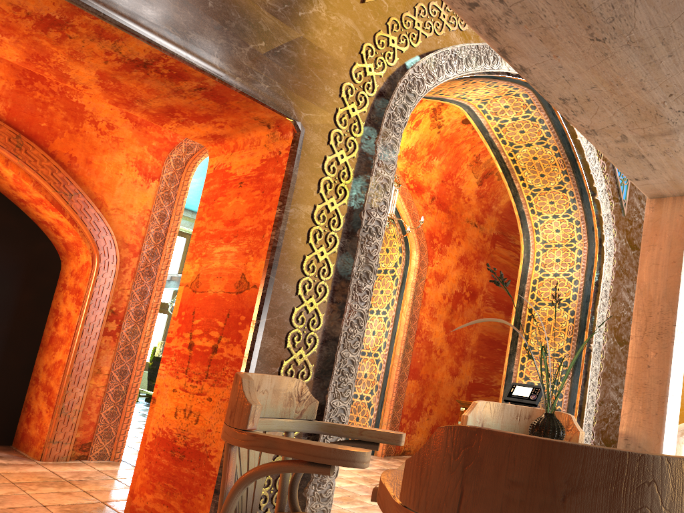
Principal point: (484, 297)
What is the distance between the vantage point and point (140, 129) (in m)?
5.82

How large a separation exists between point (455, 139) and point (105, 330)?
5518mm

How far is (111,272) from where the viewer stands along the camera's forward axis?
5.63m

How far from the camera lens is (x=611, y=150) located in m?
2.80

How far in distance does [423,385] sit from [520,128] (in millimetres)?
4549

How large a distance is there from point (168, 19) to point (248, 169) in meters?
1.09

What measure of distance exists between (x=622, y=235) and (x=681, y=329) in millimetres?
4686

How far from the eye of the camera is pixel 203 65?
10.3ft

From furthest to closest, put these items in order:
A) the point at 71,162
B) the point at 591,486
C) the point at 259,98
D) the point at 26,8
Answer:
the point at 71,162
the point at 259,98
the point at 26,8
the point at 591,486

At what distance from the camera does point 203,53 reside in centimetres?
313

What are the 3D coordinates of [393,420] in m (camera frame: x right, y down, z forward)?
(-1.29, 1.90, 8.79)

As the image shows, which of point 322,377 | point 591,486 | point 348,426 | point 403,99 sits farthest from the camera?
point 403,99

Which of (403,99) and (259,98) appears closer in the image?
(259,98)

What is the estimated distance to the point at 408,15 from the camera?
435cm

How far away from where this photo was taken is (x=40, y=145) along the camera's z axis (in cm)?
517

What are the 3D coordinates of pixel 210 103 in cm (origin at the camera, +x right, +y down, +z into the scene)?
(-169, -120, 353)

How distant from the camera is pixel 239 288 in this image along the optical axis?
3644 mm

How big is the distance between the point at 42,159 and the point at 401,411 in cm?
561

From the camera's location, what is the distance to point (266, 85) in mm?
3443

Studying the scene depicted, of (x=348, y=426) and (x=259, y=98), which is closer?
(x=348, y=426)

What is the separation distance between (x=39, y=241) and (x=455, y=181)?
574 centimetres

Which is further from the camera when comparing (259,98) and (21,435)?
(21,435)

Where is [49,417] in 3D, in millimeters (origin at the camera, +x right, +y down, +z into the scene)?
(-3988, 1118, 5309)
